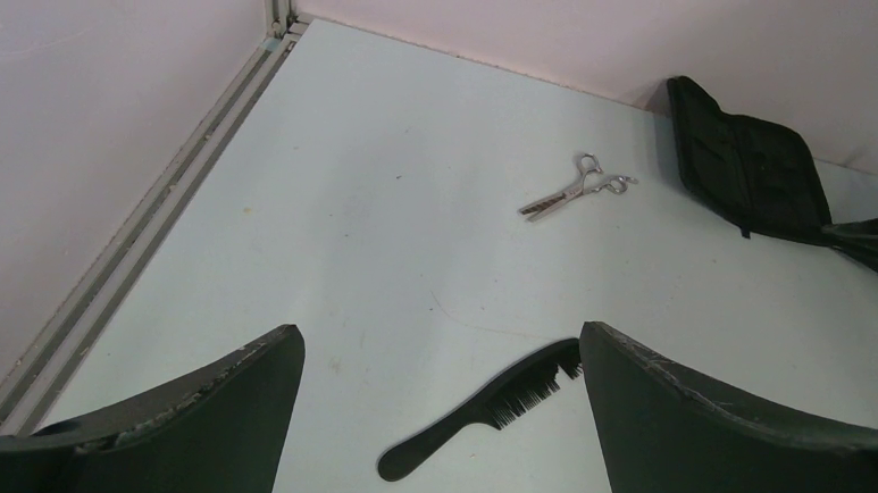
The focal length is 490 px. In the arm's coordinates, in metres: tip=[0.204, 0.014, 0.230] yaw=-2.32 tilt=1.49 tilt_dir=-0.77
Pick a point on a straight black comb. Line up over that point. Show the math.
Straight black comb: pixel (524, 385)
Where the gripper would land: (386, 491)
Offset right in the picture ~ 0.106 m
Offset up in the picture ~ 0.084 m
Picture right, in the arm's axes = (cos(yaw), sin(yaw)) = (cos(-2.32), sin(-2.32)) = (-0.681, -0.732)
Picture up, in the arm's axes = (-sin(yaw), cos(yaw)) = (0.732, -0.681)
Move = offset right * picture right + offset up * picture up = 0.106 * (-0.681, -0.732) + 0.084 * (0.732, -0.681) = (-0.011, -0.135) m
Target = tip + move = (0.204, 0.014) + (-0.011, -0.135) = (0.193, -0.121) m
Distance to move = sqrt((-0.011)**2 + (-0.135)**2) = 0.135 m
Lined up already (within 0.02 m)? 0.135 >= 0.02, so no
